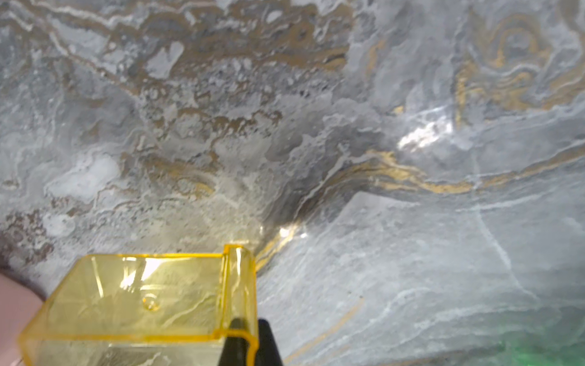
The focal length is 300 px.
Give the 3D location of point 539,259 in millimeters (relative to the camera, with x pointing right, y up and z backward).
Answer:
(89, -25, -126)

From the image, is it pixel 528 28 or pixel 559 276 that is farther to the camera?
pixel 559 276

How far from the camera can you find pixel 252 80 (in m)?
0.105

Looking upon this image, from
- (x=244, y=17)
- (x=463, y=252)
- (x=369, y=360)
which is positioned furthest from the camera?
(x=369, y=360)

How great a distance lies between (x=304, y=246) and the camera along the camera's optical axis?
129mm

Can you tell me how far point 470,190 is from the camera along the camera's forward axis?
0.117 meters

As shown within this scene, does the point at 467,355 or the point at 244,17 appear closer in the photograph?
the point at 244,17

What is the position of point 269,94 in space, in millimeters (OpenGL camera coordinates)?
(-9, 30, -107)

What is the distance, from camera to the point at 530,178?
0.115m

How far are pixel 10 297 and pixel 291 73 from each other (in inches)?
6.57

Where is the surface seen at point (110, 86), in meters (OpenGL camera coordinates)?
(-0.070, 0.035, -0.107)

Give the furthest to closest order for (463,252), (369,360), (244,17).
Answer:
(369,360), (463,252), (244,17)

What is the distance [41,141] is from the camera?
0.379 feet

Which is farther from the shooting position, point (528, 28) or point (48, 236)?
point (48, 236)

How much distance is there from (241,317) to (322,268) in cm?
5.1

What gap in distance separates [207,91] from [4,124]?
0.305 feet

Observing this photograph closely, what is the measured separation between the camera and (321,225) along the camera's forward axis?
0.409 ft

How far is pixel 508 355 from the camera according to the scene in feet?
0.469

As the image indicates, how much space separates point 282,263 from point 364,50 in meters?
0.084

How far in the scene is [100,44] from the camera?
10.1cm

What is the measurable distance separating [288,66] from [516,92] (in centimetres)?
7.2

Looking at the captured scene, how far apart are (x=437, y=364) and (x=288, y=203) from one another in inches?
3.78

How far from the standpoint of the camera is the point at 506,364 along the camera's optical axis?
5.70 inches
